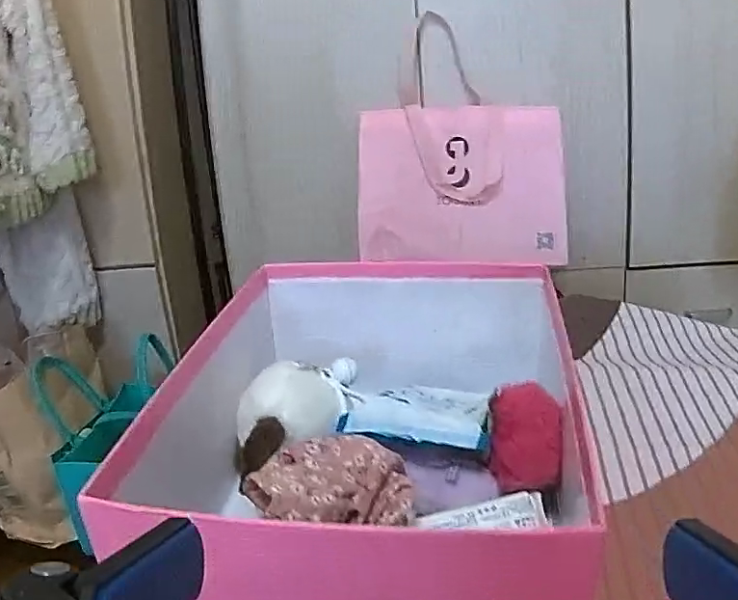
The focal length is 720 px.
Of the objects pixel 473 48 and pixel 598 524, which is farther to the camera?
pixel 473 48

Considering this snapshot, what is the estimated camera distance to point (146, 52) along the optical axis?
1.273 metres

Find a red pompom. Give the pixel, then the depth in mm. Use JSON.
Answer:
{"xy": [526, 436], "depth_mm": 367}

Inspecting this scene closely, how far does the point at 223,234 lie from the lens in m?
1.236

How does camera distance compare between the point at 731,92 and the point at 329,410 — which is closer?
the point at 329,410

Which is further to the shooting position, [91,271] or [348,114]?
[91,271]

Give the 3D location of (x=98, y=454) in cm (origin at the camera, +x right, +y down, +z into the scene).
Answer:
(-46.3, 25.4, 114.7)

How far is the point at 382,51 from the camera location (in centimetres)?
112.4

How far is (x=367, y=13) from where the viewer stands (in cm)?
110.2

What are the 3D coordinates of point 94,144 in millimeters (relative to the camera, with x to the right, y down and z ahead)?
(-524, -301, 1288)

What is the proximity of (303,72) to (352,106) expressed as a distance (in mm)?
97

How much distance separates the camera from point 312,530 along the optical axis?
0.809 ft

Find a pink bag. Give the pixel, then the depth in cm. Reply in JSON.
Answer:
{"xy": [461, 186], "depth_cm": 108.0}

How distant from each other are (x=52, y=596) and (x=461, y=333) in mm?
447

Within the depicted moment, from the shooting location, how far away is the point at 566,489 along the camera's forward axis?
33.0cm

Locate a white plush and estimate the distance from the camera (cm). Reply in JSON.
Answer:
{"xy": [288, 398], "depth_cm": 42.7}

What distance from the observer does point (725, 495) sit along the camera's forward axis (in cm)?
40.5

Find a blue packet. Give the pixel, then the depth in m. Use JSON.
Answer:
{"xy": [418, 422], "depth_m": 0.396}

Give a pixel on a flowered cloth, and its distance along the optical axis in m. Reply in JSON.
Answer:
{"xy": [336, 480], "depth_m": 0.327}

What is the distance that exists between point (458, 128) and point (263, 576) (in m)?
0.926

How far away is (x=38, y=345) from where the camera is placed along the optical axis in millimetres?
1206

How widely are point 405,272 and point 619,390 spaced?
19.8 cm
